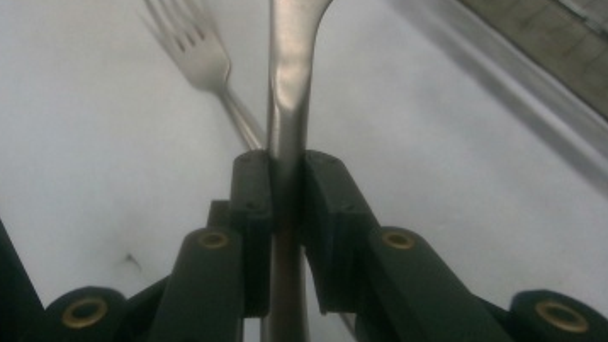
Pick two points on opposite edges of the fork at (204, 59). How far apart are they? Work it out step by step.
Actual span ≈ 2.4 cm
Endpoints: (185, 74), (221, 46)
Apparent span = √((221 − 185)² + (74 − 46)²) = 46 px
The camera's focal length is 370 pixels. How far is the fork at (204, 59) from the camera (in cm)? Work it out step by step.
Distance = focal length × actual span / apparent span = 370 × 2.4 / 46 = 19.3 cm
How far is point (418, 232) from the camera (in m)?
0.15
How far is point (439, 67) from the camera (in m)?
0.17
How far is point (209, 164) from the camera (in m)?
0.17
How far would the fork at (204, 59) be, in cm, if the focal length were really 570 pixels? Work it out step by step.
Distance = focal length × actual span / apparent span = 570 × 2.4 / 46 = 29.7 cm
